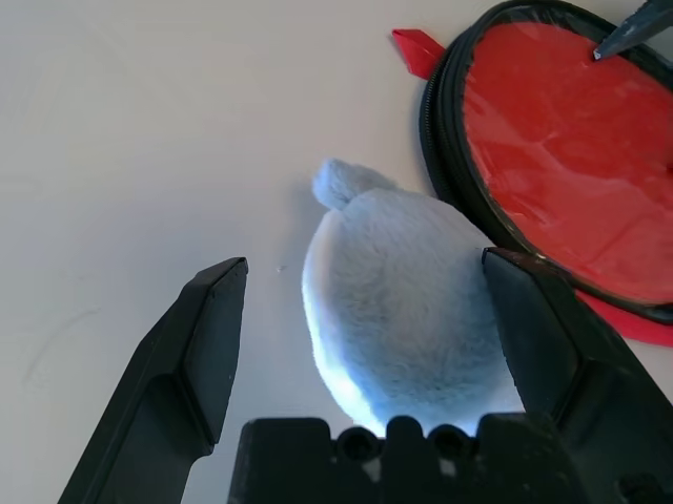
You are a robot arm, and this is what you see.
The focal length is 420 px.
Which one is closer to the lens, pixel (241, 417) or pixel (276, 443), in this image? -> pixel (276, 443)
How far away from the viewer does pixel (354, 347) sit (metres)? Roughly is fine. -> 0.11 m
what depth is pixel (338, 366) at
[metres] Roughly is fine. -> 0.12 m
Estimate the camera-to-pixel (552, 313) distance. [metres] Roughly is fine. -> 0.08 m
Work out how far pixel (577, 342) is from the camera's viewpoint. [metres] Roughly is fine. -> 0.08 m
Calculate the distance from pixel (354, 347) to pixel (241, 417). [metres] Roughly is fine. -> 0.06 m
